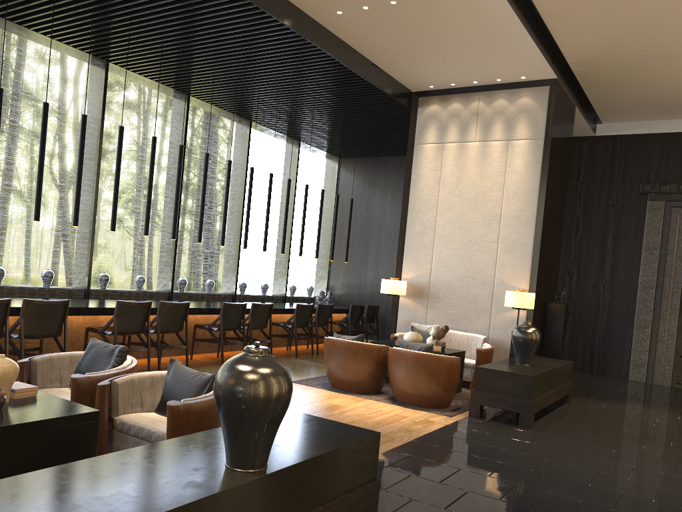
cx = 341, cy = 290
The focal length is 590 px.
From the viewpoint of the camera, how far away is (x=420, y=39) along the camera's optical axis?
6.98 meters

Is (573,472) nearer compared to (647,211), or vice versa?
(573,472)

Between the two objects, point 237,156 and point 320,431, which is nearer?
point 320,431

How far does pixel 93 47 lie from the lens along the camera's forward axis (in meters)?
7.64

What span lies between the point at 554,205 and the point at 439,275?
1875 millimetres

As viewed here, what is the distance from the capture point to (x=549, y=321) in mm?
8285

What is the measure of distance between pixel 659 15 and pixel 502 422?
15.2 ft

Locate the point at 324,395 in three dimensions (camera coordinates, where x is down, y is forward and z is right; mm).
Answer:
(1132, 6382, -177)

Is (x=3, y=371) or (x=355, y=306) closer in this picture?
(x=3, y=371)

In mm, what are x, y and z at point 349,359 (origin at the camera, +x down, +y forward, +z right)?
(752, 6526, 100)

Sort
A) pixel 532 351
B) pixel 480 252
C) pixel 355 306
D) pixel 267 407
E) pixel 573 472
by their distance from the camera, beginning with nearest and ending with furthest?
pixel 267 407
pixel 573 472
pixel 532 351
pixel 480 252
pixel 355 306

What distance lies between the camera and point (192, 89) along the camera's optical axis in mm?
8996

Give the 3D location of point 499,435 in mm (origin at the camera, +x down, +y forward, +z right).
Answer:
(1305, 5349, 1441)

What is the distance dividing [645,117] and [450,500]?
8639 millimetres

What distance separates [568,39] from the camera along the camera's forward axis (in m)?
7.10

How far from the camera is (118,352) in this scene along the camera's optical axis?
400 cm

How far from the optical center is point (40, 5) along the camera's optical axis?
6491 mm

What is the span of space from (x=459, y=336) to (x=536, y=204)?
2.06 metres

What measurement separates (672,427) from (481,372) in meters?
2.32

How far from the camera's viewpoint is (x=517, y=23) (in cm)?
633

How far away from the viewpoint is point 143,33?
6973 millimetres

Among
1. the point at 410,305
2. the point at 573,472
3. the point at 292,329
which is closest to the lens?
the point at 573,472

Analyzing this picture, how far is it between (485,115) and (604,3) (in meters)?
2.35
